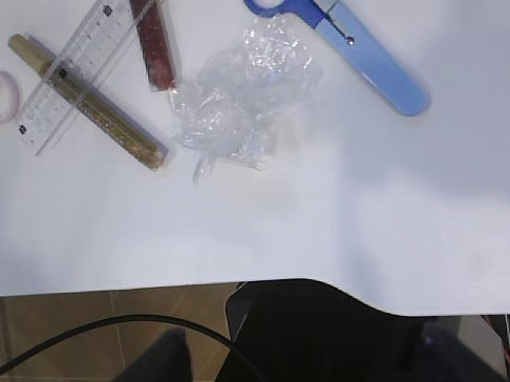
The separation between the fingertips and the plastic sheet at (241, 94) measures 0.21 m.
